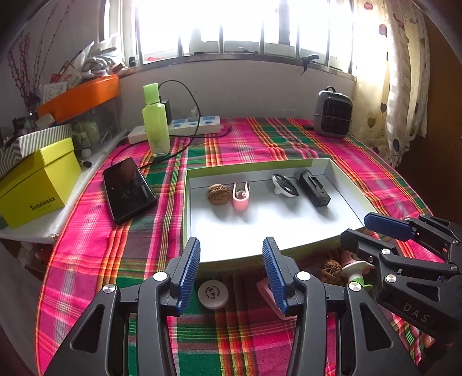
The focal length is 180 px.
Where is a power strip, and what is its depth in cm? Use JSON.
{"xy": [202, 127], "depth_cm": 41.9}
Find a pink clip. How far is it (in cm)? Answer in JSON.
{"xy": [241, 196], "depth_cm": 24.1}
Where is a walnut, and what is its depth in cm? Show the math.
Position in the image: (219, 194)
Edge pixels: (207, 194), (230, 194)
Apparent size = 230 - 207 = 23 px
Actual size ≈ 2.9 cm
Depth = focal length * actual size / apparent size = 180 * 2.9 / 23 = 22.7 cm
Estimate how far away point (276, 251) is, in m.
0.10
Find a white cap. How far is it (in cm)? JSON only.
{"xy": [213, 294], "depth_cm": 13.9}
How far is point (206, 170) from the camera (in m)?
0.25
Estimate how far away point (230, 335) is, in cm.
12.4
